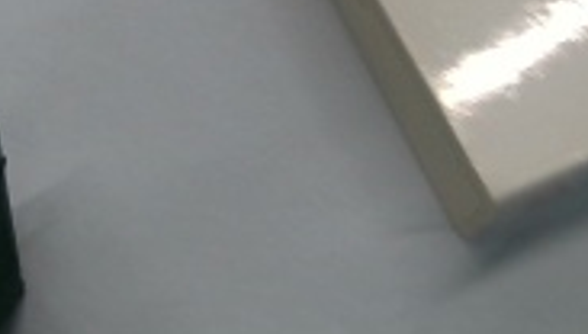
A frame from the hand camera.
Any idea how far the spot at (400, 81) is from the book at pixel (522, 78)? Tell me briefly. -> Looks like 16 mm.
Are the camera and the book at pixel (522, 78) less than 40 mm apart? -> No.
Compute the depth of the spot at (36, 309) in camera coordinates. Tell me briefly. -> Depth: 99 mm.
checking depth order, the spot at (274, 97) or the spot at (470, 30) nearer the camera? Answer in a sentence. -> The closer one is the spot at (470, 30).
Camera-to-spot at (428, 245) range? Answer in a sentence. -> It's 103 mm away.
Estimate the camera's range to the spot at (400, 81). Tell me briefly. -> Estimated at 94 mm.
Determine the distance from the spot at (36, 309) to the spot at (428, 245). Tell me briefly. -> roughly 57 mm
